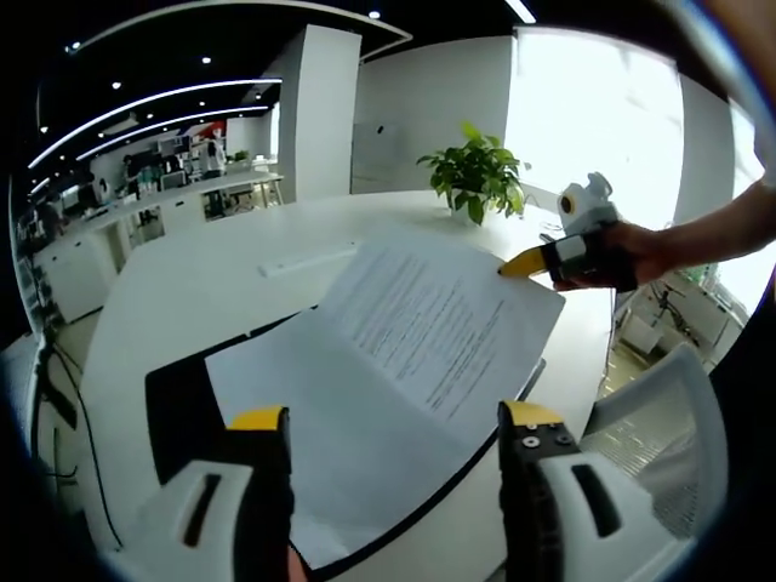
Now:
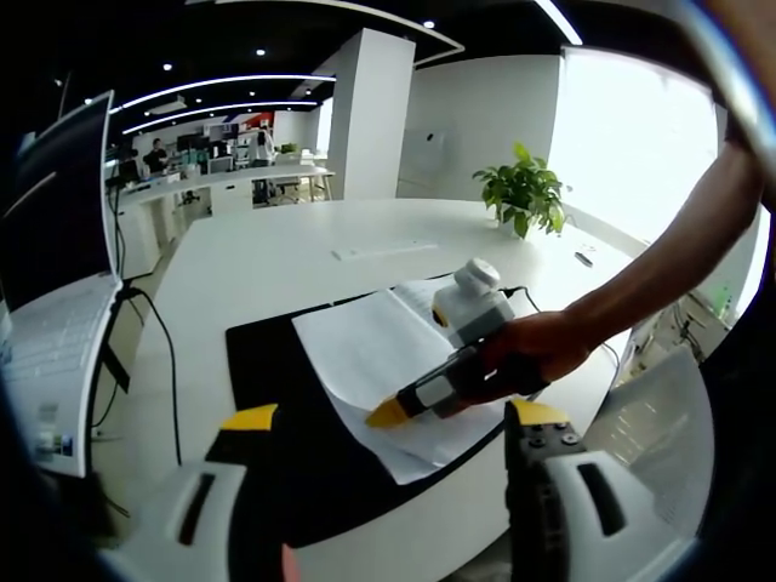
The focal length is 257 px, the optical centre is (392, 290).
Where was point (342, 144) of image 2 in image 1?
[290, 147]
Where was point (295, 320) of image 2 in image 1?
[208, 360]
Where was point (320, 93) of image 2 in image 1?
[271, 97]
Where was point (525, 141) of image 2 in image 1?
[478, 123]
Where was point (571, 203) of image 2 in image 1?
[530, 182]
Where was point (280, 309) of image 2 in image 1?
[197, 345]
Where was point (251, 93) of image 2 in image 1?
[201, 104]
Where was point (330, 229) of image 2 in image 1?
[262, 240]
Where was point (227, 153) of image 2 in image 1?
[179, 167]
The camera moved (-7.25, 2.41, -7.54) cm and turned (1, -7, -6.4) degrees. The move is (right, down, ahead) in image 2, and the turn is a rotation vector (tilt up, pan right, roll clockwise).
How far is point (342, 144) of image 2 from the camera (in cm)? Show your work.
Match in image 1: (290, 147)
Lens distortion: too large to triangulate
Depth: about 256.5 cm
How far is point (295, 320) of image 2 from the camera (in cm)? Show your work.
Match in image 1: (208, 360)
Lens distortion: too large to triangulate
Depth: about 37.7 cm
